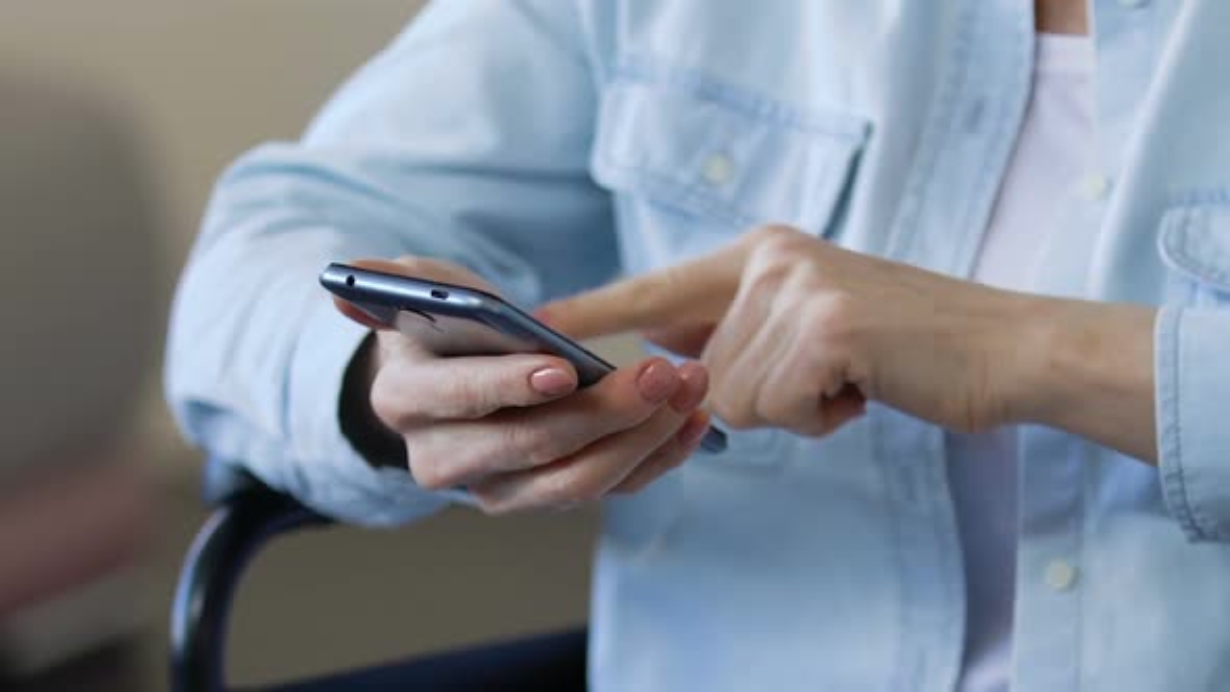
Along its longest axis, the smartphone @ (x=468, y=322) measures 0.140 m.
